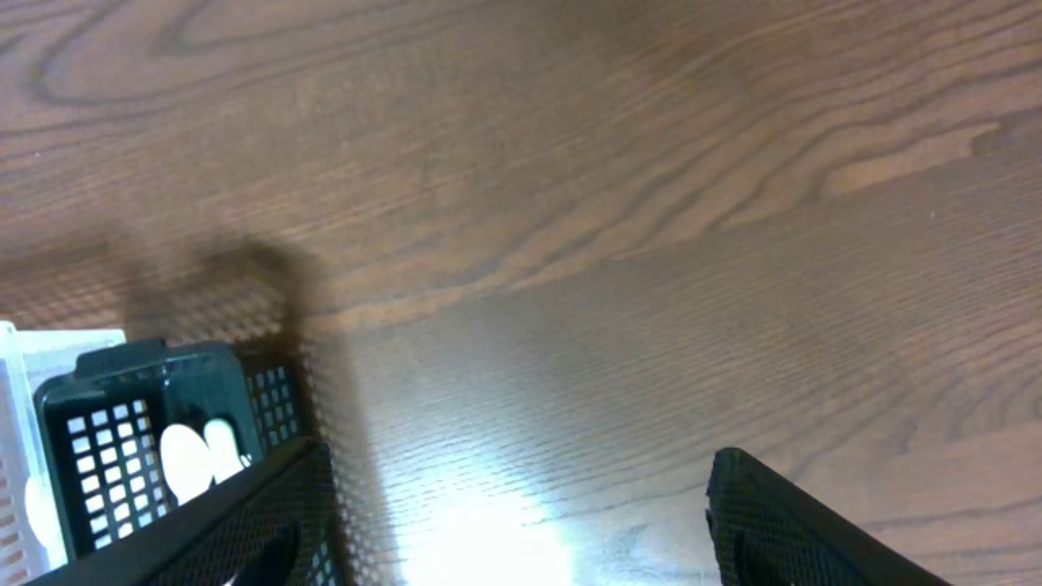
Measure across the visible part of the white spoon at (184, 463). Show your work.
True size ≈ 3.2 cm
Edges: (163, 467), (210, 459)
Apparent size = √((210 - 163)² + (467 - 459)²) = 48 px
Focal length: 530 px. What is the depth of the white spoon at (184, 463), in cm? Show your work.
Distance from the camera = focal length · true size / apparent size = 530 · 3.2 / 48 = 35.3 cm
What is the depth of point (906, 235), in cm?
35.0
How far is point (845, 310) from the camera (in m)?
0.353
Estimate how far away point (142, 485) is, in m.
0.351
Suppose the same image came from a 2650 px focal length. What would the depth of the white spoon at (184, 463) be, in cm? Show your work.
Distance from the camera = focal length · true size / apparent size = 2650 · 3.2 / 48 = 176.7 cm
